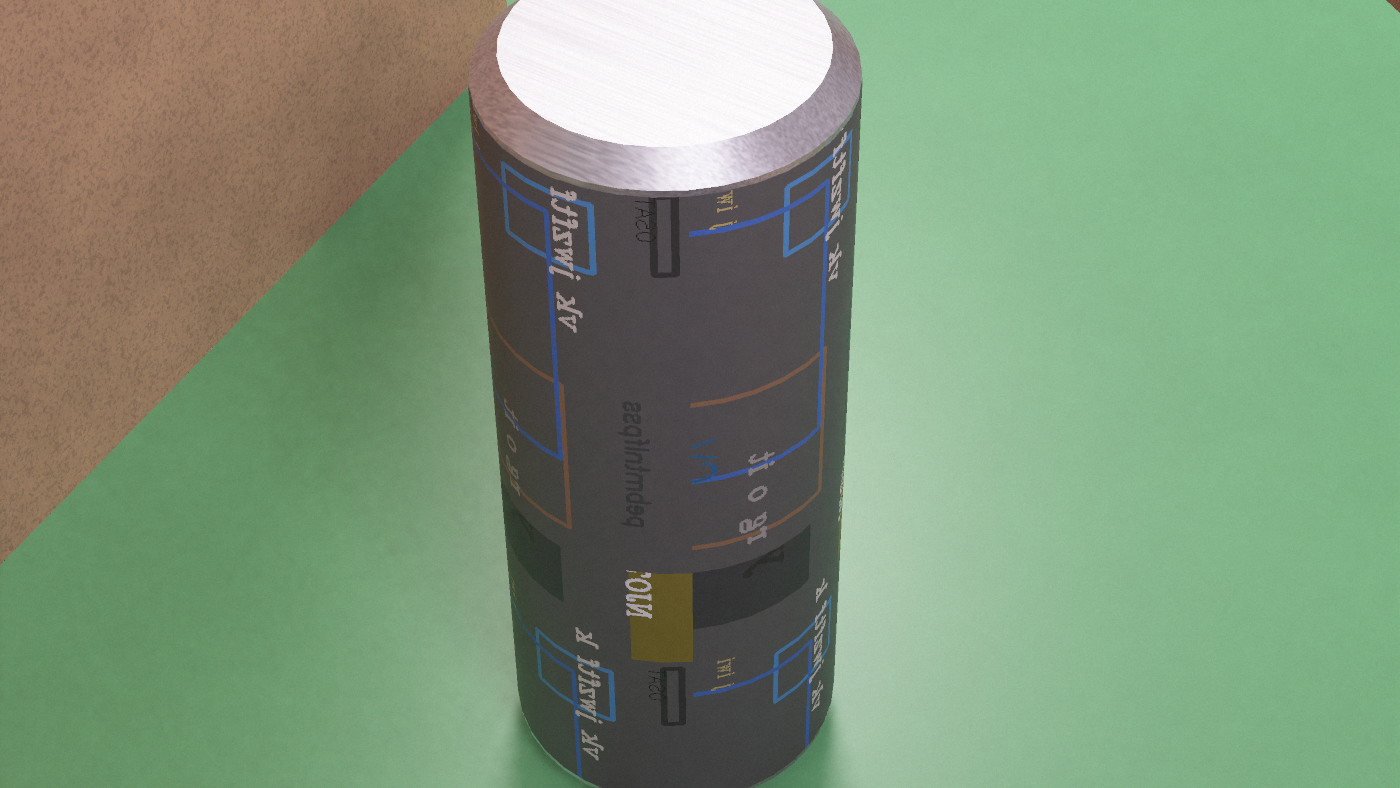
What's the range from the camera to the spot at (616, 553)? It's roughly 37 cm from the lens.
I need the actual distance from the can @ (670, 372) to the spot at (616, 553), not the on-screen one. That's roughly 4 cm.
The spot at (121, 220) or the can @ (670, 372): which one is nearer the camera? I'd say the can @ (670, 372).
What's the camera depth reading for the spot at (717, 613)? 38 cm from the camera.
For the spot at (854, 569) and the spot at (685, 406), whose distance to the camera is larger? The spot at (854, 569) lies farther out.
What distance separates the spot at (1205, 773) from the camera? Roughly 42 cm.
